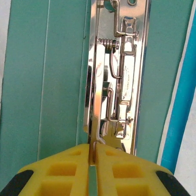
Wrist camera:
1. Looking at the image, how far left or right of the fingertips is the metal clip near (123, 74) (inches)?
0.6 in to the right, roughly.
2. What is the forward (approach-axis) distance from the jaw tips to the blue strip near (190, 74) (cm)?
About 3.3 cm along the axis.
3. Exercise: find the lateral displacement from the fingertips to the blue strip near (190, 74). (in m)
Approximately 0.061 m to the right.
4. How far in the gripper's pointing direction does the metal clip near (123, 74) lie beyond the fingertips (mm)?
The metal clip near (123, 74) is 21 mm ahead.
